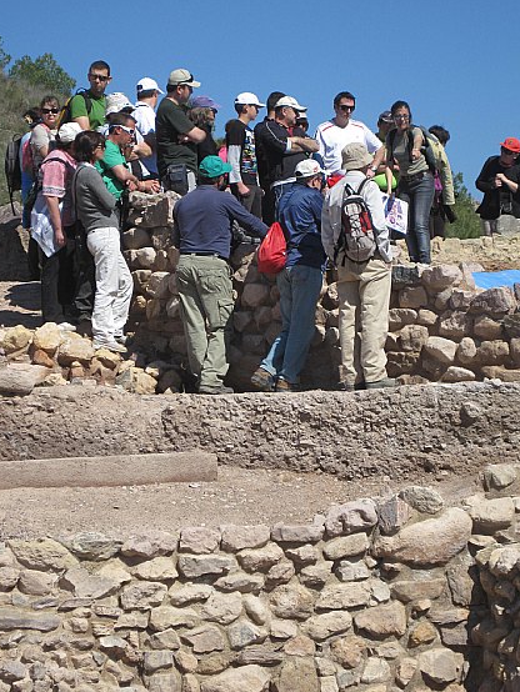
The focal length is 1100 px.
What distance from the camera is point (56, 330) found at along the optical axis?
8.36 metres

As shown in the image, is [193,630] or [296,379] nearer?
[193,630]

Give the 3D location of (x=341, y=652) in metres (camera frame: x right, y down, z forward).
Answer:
(0.46, 1.74, 6.23)

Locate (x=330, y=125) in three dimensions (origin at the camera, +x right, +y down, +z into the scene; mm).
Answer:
(625, -1953, 9695)

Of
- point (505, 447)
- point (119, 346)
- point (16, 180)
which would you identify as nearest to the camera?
point (505, 447)

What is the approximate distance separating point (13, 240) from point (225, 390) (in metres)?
4.39

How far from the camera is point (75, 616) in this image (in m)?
5.97

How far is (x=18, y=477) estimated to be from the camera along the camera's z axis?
22.4 feet

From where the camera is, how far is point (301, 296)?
25.9 feet

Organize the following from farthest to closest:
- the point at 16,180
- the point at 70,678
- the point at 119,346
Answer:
the point at 16,180 > the point at 119,346 > the point at 70,678

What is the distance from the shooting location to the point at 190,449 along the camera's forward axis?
725 centimetres

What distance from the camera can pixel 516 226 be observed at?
44.0 feet

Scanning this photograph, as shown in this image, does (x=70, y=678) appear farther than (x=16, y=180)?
No

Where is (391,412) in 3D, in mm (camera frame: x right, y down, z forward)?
(846, 429, 7049)

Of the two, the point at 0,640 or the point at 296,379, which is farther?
the point at 296,379

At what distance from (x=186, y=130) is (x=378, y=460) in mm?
3660

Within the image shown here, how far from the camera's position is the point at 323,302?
8.29 metres

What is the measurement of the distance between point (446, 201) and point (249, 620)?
575cm

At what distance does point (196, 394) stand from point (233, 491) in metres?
1.14

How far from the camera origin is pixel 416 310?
799 cm

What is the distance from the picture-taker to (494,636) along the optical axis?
6.17 m

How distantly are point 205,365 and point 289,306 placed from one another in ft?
2.47

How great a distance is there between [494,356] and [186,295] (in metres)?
2.30
